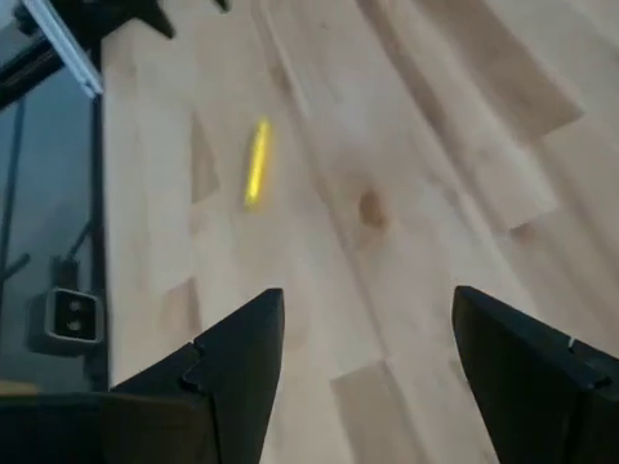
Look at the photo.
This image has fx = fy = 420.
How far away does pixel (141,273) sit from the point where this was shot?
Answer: 38.3 centimeters
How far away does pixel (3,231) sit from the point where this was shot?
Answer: 212.5 centimeters
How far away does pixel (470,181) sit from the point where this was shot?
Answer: 27.9 centimeters
